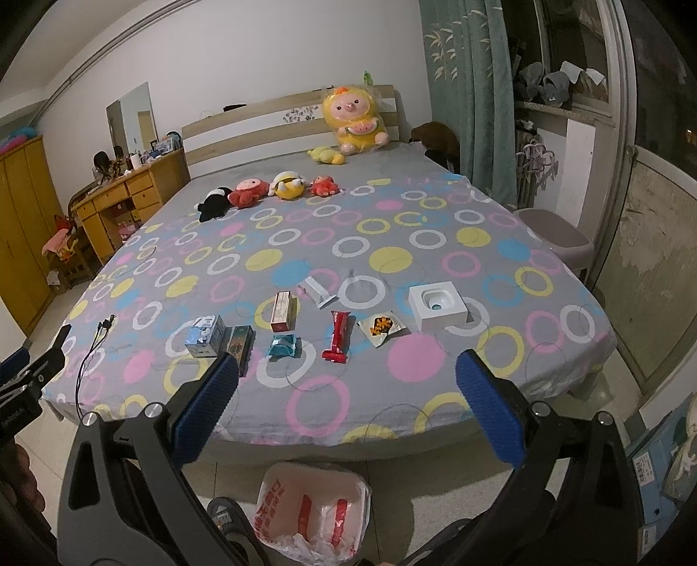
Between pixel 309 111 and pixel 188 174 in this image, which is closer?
pixel 309 111

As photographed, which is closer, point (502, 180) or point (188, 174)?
point (502, 180)

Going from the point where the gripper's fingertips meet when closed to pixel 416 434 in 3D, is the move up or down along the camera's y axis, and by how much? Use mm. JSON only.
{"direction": "down", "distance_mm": 200}

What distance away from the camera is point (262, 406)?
1.259 feet

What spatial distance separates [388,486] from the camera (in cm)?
58.5

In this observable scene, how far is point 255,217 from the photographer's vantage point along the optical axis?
40.19 inches

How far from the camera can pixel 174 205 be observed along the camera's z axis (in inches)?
56.20

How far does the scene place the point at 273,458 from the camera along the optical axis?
0.458 m

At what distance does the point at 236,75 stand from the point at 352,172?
1.417m

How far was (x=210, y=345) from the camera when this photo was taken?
0.456m

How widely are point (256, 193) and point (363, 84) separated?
1.359 meters

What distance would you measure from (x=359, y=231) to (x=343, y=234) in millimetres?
48

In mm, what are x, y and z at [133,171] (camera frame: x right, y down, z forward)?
(-1671, -839, 1441)

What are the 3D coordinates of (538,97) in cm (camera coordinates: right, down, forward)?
(92.8, -89.4, 82.9)

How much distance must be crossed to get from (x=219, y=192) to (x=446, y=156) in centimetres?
140.3

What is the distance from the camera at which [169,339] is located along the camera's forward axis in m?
0.515

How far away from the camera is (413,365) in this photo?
42.0 cm

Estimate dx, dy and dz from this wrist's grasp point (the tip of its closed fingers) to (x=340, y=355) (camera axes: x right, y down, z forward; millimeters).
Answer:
(-17, 93, 315)

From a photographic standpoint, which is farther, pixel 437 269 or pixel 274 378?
pixel 437 269

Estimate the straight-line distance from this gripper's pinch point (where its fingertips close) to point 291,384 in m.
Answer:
0.331

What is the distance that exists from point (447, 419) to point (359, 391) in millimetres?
147

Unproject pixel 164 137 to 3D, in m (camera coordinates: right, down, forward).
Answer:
(-1.621, -1.253, 1.696)

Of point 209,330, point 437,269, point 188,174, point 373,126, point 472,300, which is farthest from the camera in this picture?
point 188,174

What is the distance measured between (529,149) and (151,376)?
5.200 feet

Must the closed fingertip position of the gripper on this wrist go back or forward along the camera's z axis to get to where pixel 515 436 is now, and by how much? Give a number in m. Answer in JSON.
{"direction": "back", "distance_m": 0.067}

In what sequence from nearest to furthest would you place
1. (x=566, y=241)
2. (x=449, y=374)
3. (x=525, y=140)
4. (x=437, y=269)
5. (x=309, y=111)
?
(x=449, y=374) < (x=437, y=269) < (x=566, y=241) < (x=525, y=140) < (x=309, y=111)

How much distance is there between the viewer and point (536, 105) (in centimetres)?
80.1
